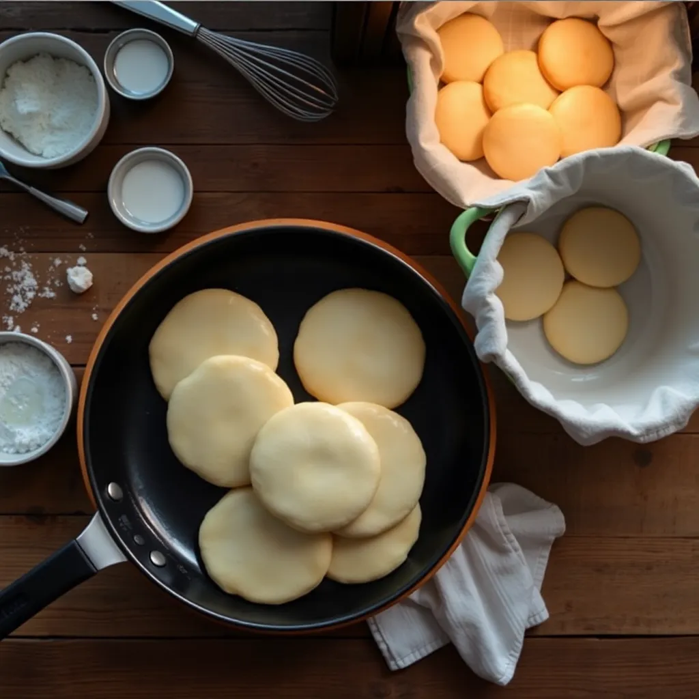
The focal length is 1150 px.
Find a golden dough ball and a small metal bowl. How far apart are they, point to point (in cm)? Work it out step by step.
Golden dough ball: at (521, 141), depth ≈ 79.3 cm
Small metal bowl: at (119, 182), depth ≈ 82.7 cm
Offset in the image plane ≈ 28.5 cm
Depth offset = 82.7 - 79.3 = 3.4 cm
Distance = √(offset in the image plane² + depth offset²) = √(28.5² + 3.4²) = 28.7 cm
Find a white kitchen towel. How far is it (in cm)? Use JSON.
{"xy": [479, 589], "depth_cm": 82.2}
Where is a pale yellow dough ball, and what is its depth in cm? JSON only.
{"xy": [462, 119], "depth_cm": 81.7}
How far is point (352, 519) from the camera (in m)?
0.765
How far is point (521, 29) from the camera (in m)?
0.848
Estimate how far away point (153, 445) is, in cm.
81.7
